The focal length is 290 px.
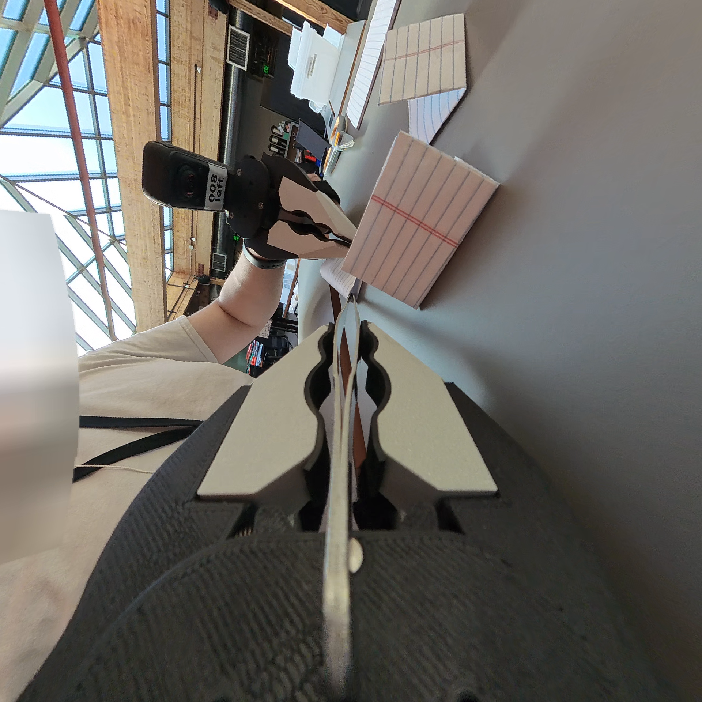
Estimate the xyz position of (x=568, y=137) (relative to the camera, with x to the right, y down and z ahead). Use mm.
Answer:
(69, -68, 94)

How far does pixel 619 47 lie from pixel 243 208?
0.928 feet

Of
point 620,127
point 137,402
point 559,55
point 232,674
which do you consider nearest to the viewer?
point 232,674

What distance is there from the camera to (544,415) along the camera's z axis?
85 millimetres

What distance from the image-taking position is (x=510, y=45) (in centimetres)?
12.7

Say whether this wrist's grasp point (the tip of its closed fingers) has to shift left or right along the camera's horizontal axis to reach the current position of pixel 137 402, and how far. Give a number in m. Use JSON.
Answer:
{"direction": "left", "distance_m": 0.257}

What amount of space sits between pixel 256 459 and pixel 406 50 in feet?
0.755

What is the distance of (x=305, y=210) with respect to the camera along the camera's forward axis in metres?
0.262

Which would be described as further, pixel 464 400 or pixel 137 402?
pixel 137 402

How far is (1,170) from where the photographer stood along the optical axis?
472.1 centimetres

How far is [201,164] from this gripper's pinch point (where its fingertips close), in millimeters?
216

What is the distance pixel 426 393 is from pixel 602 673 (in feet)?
0.200

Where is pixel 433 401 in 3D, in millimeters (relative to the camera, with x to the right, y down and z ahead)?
(25, 15, 88)

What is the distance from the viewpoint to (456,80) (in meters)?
0.151

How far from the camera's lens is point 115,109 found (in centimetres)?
406.9

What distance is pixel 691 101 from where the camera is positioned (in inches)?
2.61

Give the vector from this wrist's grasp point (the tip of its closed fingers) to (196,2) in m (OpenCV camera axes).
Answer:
(-2.578, -5.822, 4.777)

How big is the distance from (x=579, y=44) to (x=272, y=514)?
0.164 meters

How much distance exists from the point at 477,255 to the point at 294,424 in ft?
0.331

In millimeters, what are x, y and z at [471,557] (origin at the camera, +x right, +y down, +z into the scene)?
(20, 35, 50)

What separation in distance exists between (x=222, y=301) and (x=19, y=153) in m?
7.441

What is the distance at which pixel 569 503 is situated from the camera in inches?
2.94

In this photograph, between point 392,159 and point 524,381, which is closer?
point 524,381

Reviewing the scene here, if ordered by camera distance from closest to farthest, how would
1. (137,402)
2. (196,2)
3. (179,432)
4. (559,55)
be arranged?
(559,55) < (179,432) < (137,402) < (196,2)

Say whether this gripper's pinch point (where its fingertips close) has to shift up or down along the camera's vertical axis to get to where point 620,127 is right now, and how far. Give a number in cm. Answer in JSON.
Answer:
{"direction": "up", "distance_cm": 4.7}

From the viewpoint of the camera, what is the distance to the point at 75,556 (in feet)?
0.795

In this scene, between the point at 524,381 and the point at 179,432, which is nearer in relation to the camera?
the point at 524,381
